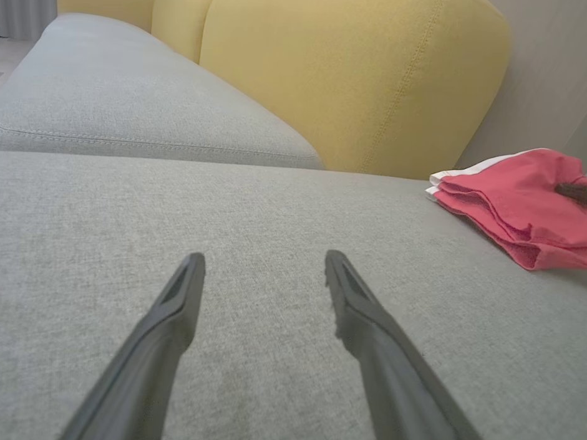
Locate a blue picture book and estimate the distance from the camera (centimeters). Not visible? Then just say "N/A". N/A
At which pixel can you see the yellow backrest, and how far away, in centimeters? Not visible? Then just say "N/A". (350, 78), 62.9 centimeters
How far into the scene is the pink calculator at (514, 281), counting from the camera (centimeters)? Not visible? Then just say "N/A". N/A
